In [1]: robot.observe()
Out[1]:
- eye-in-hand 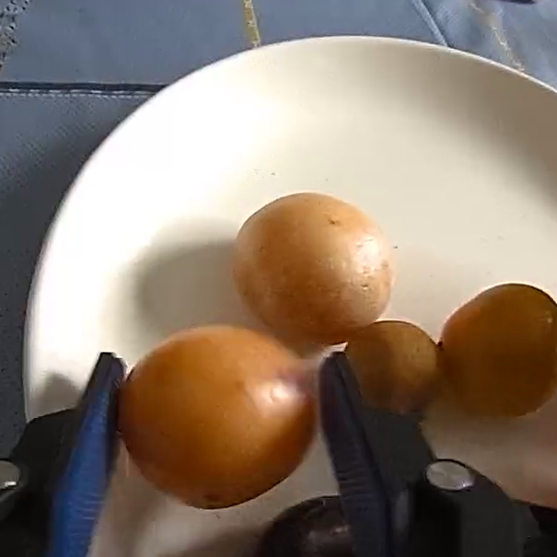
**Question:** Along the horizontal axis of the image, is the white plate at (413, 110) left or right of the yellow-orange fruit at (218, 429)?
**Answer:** right

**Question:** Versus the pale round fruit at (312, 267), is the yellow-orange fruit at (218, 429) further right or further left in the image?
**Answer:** left

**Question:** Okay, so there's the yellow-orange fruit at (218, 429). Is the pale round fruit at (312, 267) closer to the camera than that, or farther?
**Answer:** farther

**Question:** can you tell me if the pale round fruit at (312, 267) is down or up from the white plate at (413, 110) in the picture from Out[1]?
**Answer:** down

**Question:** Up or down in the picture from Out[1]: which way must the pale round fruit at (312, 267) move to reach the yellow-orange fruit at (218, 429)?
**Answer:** down

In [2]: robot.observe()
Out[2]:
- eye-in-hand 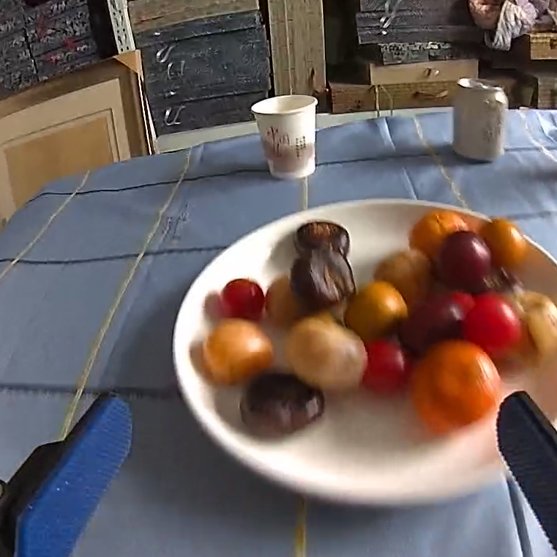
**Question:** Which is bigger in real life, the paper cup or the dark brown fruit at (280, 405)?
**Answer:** the paper cup

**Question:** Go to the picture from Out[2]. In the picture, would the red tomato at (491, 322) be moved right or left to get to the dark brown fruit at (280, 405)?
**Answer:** left

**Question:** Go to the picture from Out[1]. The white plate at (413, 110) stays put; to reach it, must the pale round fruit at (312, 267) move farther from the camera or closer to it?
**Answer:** farther

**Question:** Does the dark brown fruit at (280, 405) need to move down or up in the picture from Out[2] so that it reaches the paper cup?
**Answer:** up

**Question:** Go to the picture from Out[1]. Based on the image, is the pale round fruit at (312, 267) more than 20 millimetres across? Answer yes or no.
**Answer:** yes

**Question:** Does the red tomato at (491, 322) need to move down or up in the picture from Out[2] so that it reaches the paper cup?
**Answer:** up

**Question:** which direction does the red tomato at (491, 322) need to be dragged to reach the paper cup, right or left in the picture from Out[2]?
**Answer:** left

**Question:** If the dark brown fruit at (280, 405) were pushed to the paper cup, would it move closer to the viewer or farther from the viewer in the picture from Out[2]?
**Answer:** farther

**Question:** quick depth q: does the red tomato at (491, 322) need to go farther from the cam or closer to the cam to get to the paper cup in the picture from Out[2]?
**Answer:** farther

